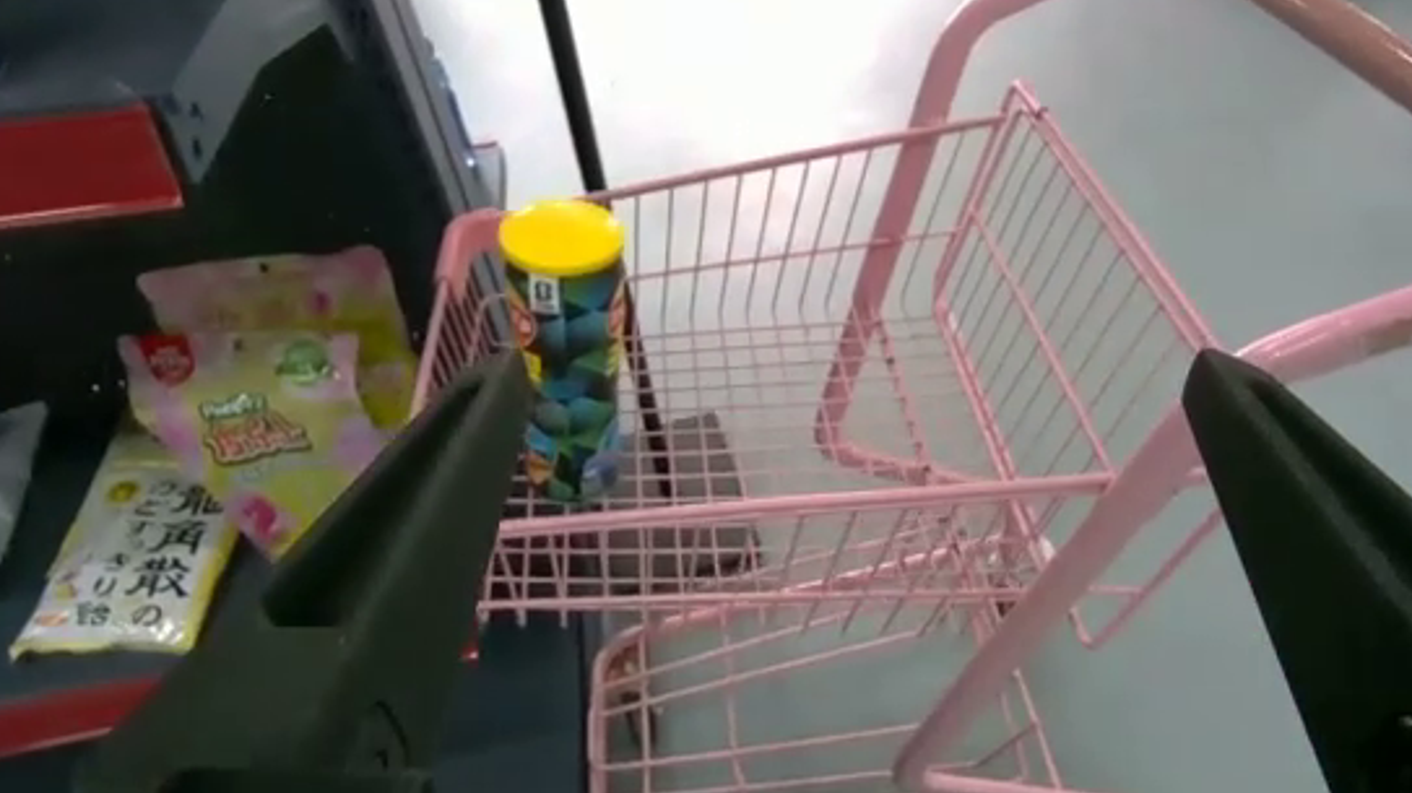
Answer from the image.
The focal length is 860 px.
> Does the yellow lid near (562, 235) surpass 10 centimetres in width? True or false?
False
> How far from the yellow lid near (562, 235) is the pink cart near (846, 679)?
Approximately 80.6 centimetres
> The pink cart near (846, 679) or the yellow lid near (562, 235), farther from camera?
The pink cart
